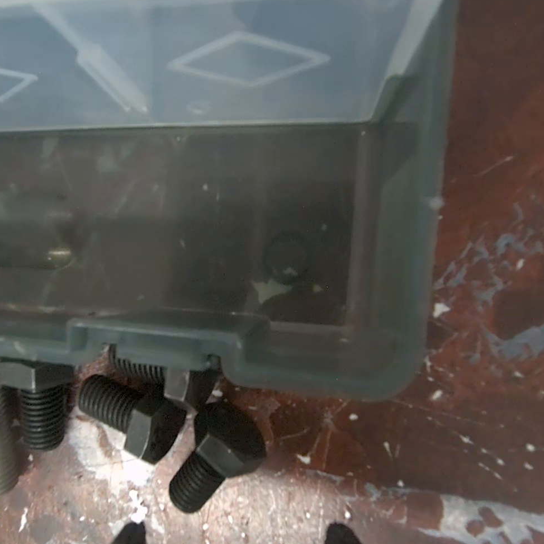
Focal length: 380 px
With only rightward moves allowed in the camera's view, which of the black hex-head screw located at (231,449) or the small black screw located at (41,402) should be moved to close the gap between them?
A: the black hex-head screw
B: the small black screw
B: the small black screw

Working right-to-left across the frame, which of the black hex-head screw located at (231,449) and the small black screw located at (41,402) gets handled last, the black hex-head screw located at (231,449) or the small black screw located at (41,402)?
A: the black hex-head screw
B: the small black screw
B: the small black screw

